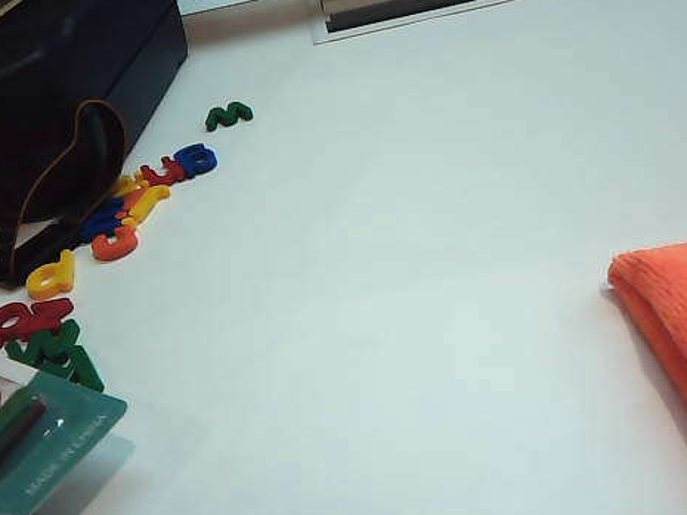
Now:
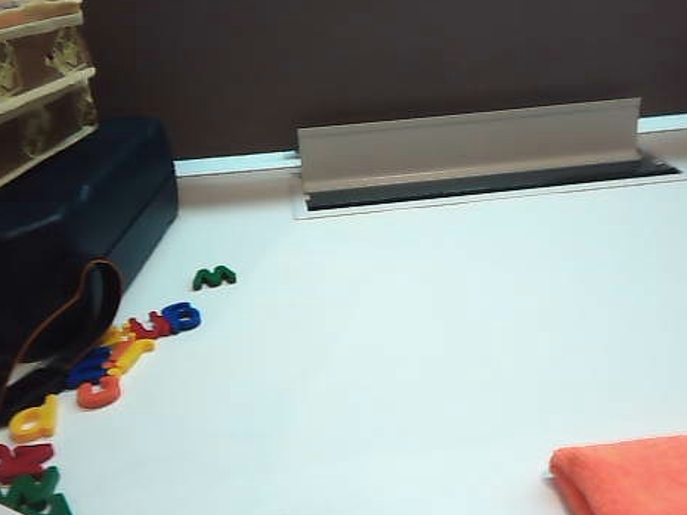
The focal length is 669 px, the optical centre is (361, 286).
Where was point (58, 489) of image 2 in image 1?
[78, 341]
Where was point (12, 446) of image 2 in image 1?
[29, 303]
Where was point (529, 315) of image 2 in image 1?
[585, 116]
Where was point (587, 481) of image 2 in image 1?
[653, 287]
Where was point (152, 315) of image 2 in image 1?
[165, 160]
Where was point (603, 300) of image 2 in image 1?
[674, 89]
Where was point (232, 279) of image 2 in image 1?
[248, 115]
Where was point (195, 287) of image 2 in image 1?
[209, 127]
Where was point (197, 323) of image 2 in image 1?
[213, 165]
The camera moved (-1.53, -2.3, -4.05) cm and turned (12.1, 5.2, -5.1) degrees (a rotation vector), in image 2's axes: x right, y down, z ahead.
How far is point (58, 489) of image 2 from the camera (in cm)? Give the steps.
Same point in image 1: (78, 341)
Lens distortion: small
With the camera's turn undone = (78, 341) rotated by (-12.1, -5.2, 5.1) degrees = (-20, 463)
Disparity in x = -20 - 58 = -78 px
Pixels from centre = -20 - 361 = -381 px
Depth = (focal length * move right - pixels from centre * move ahead) / disparity = (669 * (-1.53) - (-381) * (-4.05)) / (-78) = (-1023.57 - 1543.05) / (-78) = -2566.62 / (-78) = 32.9 cm
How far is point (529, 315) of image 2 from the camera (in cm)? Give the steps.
Same point in image 1: (585, 116)
Lens distortion: small
With the camera's turn undone = (585, 116) rotated by (-12.1, -5.2, 5.1) degrees = (521, 280)
Disparity in y = 280 - 315 = -35 px
Pixels from centre = 280 - 286 = -6 px
Depth = (focal length * move down - pixels from centre * move ahead) / disparity = (669 * (-2.3) - (-6) * (-4.05)) / (-35) = (-1538.7 - 24.3) / (-35) = -1563 / (-35) = 44.7 cm
